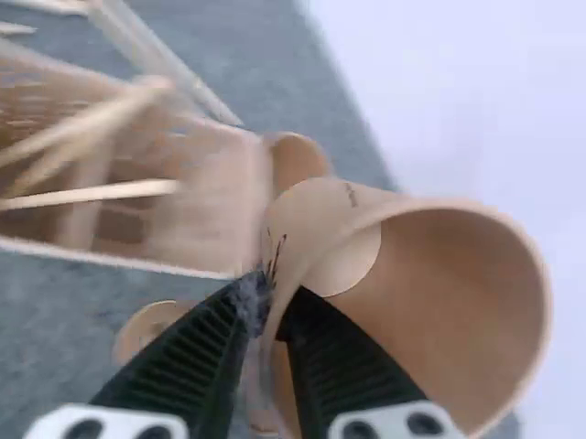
distance between the surface at 246,16 and the surface at 27,229 = 28.2 centimetres.
estimated depth of the surface at 207,339 = 10.0 centimetres.
farthest of the surface at 189,44 and the surface at 64,273 = The surface at 189,44.
nearer to lens (the surface at 246,16 / the surface at 353,135) = The surface at 246,16.
